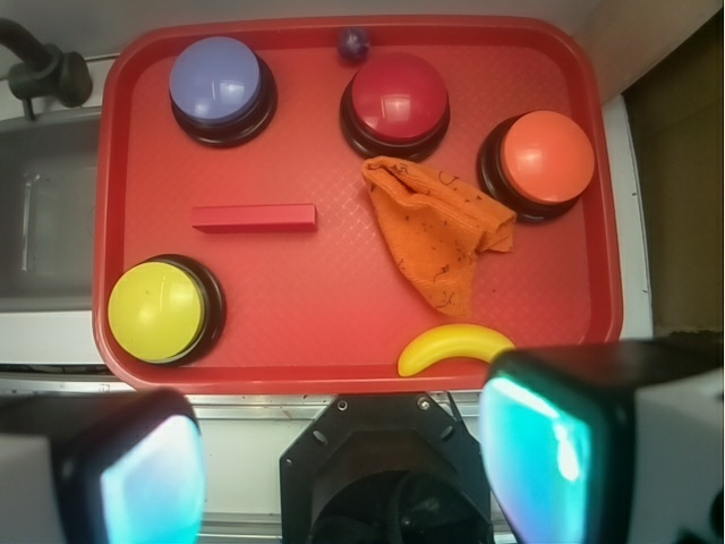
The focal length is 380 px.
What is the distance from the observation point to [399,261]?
0.28 metres

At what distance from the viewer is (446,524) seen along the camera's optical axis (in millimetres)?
226

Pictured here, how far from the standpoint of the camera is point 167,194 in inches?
11.81

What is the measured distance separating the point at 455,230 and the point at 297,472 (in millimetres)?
212

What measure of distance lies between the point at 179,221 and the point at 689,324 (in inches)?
16.08

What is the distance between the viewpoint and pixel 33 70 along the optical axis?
27.3 cm

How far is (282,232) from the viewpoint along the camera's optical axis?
29.5 cm

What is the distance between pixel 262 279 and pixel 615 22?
34.0cm

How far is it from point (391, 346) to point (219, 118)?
0.22m

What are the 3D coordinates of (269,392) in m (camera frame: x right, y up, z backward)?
(-0.056, -0.085, -0.276)

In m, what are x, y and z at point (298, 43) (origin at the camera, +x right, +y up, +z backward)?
(-0.038, 0.196, -0.305)

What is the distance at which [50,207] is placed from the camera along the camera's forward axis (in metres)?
0.30

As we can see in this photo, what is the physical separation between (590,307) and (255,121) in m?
0.30

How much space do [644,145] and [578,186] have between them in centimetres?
9.9

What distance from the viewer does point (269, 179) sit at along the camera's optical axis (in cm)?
30.0

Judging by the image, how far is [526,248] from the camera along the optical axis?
29.4 centimetres

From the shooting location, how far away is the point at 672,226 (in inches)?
10.79

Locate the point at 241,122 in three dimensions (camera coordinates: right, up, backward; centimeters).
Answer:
(-7.9, 12.0, -28.6)
